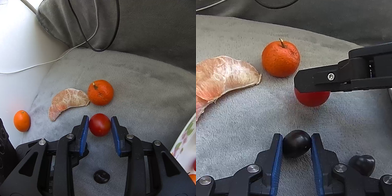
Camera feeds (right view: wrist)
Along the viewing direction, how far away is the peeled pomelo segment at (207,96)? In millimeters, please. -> It's about 118 mm away.
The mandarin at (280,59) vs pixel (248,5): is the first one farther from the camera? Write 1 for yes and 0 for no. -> 0
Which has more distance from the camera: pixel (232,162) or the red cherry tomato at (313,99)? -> The red cherry tomato at (313,99), by depth.
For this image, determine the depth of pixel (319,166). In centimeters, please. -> It's 8.1 cm away.
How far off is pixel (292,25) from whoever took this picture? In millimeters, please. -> 260 mm or so.
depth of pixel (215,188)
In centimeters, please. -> Roughly 6.4 cm from the viewpoint.
